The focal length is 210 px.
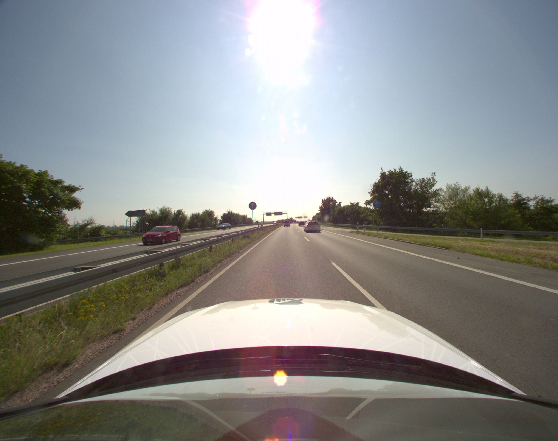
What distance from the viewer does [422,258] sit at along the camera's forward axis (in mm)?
7896

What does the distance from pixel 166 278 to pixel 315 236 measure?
614 inches

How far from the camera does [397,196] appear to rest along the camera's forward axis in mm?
31151

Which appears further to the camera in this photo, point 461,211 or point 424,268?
point 461,211

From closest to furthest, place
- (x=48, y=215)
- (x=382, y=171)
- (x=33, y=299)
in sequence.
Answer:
(x=33, y=299)
(x=48, y=215)
(x=382, y=171)

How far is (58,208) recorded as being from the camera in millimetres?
17221

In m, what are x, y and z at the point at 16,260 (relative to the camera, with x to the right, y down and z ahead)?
(-13.11, 2.02, 10.27)

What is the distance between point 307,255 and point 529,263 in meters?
7.34

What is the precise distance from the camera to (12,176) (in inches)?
538

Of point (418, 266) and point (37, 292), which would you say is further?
point (418, 266)

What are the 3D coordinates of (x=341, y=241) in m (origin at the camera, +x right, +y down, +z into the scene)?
(4.12, 1.52, 14.73)

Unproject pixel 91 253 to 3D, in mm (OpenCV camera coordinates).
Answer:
(-11499, 2010, 12550)

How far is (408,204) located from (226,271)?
31.9 meters

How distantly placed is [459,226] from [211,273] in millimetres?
31961

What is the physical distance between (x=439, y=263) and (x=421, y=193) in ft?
88.2

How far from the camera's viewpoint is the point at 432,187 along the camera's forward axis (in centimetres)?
2983

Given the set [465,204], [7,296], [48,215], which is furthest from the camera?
[465,204]

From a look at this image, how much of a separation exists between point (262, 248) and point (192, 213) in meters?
47.3

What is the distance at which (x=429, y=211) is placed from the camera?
29.2m

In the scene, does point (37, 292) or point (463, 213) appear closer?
point (37, 292)

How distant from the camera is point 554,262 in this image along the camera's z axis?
7446 mm

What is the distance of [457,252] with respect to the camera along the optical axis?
950cm

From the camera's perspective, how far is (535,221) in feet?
91.0
